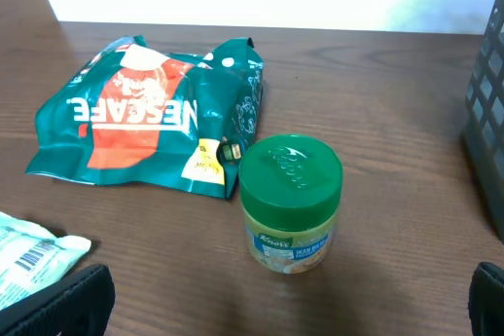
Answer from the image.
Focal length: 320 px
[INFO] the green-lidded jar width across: 5.9 centimetres.
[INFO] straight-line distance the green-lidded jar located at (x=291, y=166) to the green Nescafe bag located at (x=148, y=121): 16.0 centimetres.
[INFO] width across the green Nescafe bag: 12.4 centimetres.
